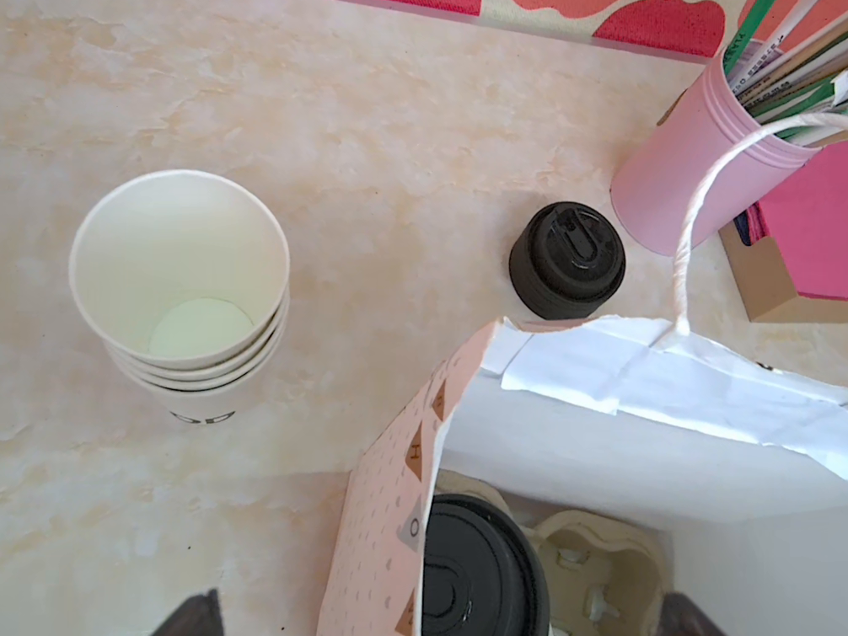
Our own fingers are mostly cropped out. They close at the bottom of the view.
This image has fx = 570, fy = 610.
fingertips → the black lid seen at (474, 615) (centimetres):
13.2
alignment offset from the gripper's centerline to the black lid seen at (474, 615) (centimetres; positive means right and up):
1.3, -10.7
